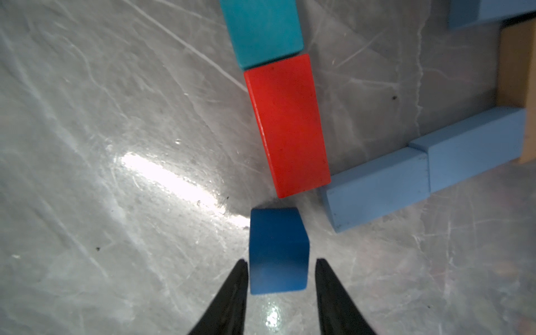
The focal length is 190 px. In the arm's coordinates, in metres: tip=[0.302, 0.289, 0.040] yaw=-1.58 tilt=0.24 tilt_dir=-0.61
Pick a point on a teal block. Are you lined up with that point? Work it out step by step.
Teal block: at (262, 28)
Going straight down, the gripper lands at: (281, 273)
Gap right in the picture ≈ -0.008 m
Gap up in the picture ≈ 0.104 m
Picture right, in the arm's axes = (cos(yaw), sin(yaw)) = (cos(-1.58), sin(-1.58)) = (-0.009, -1.000)
Picture up, in the arm's axes = (-sin(yaw), cos(yaw)) = (1.000, -0.009)
Move = gap right × picture right + gap up × picture up = -0.008 × (-0.009, -1.000) + 0.104 × (1.000, -0.009) = (0.104, 0.007) m
Target = tip + move = (0.302, 0.289) + (0.104, 0.007) = (0.406, 0.296) m
Distance to move = √(0.104² + 0.007²) = 0.104 m
Lined up (within 0.02 m)? 0.104 ≥ 0.02, so no
